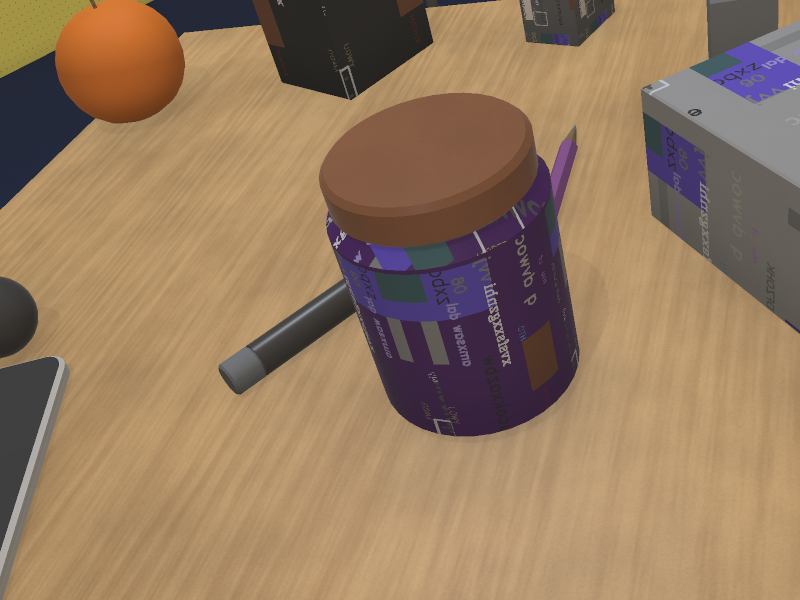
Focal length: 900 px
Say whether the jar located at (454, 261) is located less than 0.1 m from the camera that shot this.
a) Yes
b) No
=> b
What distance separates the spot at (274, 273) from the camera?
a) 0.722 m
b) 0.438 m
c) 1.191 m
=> b
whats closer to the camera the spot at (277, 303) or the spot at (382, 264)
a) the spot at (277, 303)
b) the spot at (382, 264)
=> b
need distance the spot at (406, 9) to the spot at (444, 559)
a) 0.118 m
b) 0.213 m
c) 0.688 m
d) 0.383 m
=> d
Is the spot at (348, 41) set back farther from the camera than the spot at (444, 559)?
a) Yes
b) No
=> a
